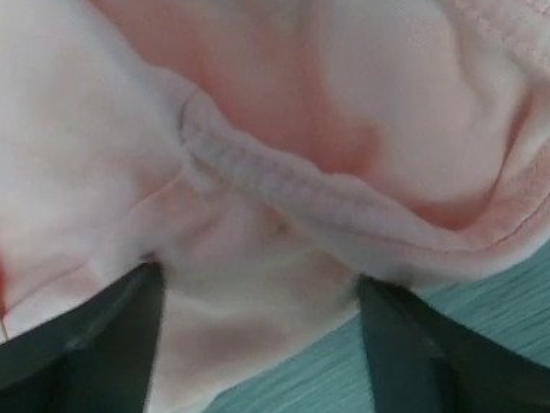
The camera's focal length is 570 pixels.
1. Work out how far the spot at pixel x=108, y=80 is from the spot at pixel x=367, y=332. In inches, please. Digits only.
3.4
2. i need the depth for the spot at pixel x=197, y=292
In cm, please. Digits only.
15.2
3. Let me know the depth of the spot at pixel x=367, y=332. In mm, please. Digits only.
137
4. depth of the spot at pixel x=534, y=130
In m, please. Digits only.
0.123
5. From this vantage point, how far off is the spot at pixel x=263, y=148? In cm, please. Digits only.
13.3
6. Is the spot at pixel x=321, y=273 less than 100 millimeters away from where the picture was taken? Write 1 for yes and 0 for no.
0
